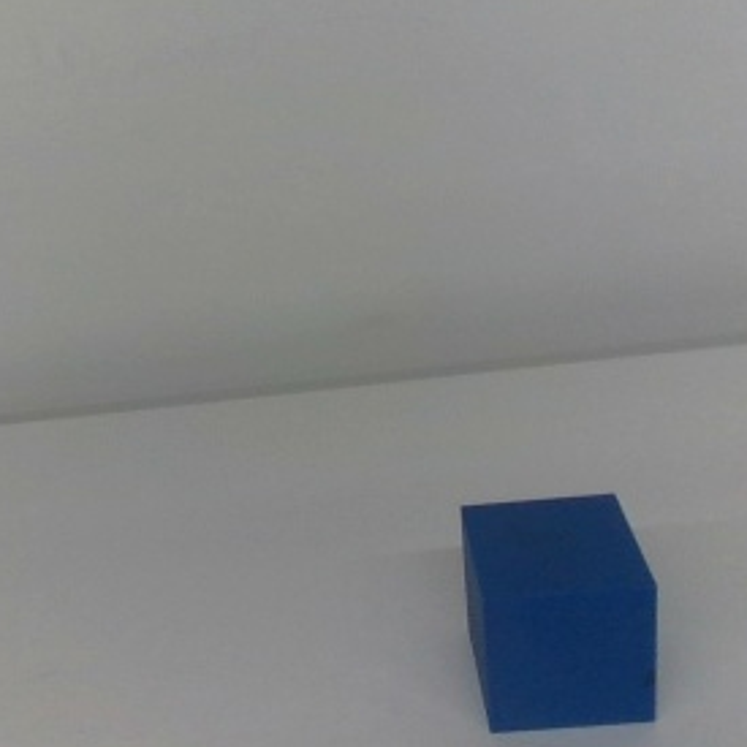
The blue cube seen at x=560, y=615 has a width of 5 cm.
